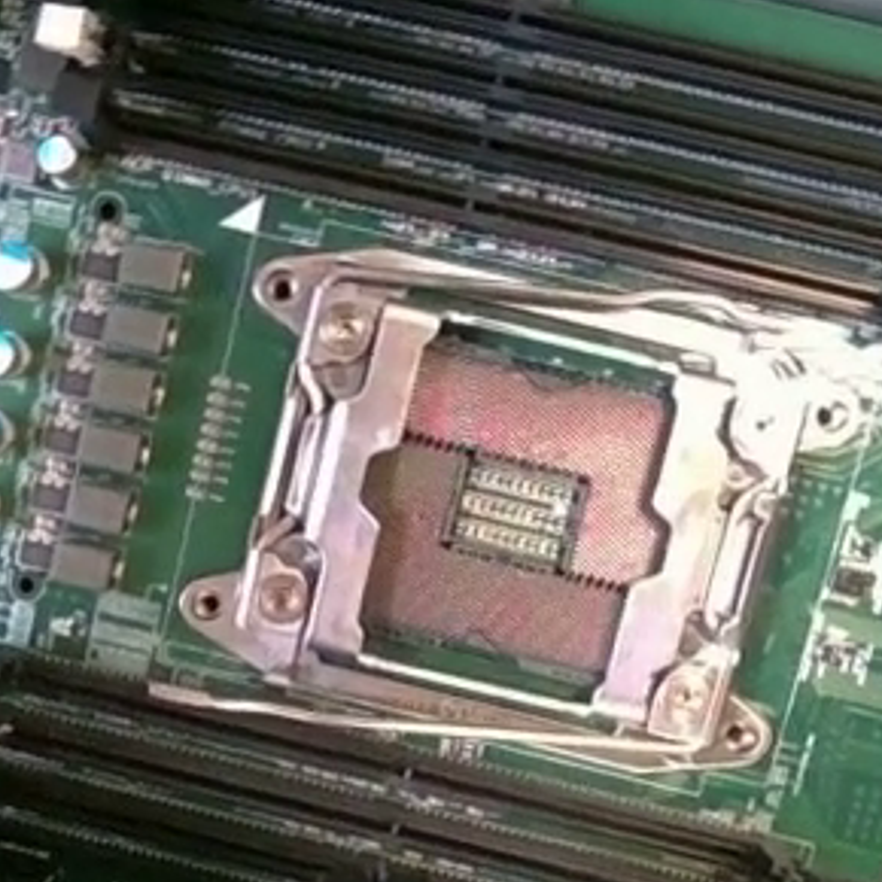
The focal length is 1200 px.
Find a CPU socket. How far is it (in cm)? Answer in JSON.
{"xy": [527, 475], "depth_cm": 20.2}
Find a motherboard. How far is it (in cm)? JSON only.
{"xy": [320, 384], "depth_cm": 20.2}
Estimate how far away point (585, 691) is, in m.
0.202
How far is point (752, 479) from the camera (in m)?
0.198
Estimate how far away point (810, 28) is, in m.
0.191
